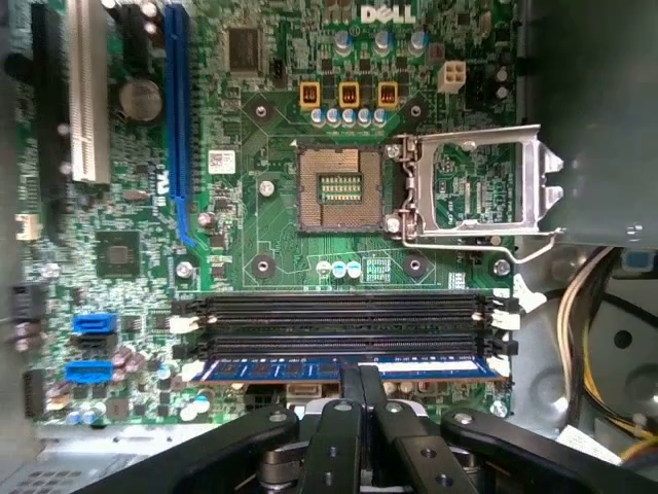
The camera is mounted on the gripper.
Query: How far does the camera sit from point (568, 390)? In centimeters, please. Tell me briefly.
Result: From the viewpoint of this photo, point (568, 390) is 21.2 cm away.
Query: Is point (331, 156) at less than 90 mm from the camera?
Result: No
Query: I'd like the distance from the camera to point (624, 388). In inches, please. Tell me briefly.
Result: Measured from the camera, point (624, 388) is 8.5 in away.
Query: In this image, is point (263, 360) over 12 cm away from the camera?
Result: Yes
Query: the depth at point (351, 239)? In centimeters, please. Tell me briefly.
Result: The distance between the lens and point (351, 239) is 20.0 cm.
